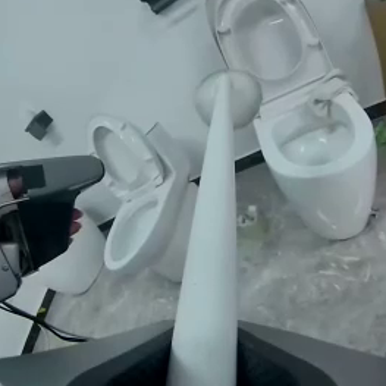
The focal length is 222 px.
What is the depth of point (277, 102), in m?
0.823
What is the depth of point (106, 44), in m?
0.951
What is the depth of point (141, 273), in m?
1.342
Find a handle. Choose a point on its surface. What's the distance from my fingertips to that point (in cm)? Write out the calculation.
Where the fingertips would meet: at (191, 311), depth ≈ 10.7 cm
Handle: at (204, 269), depth ≈ 10.1 cm
Forward = object depth − fingertip depth = 10.1 − 10.7 = -0.6 cm
Right of the fingertips ≈ 0.7 cm
Down from the fingertips ≈ -2.4 cm
Total distance = √(forward² + right² + down²) = √((-0.6)² + 0.7² + (-2.4)²) = 2.6 cm
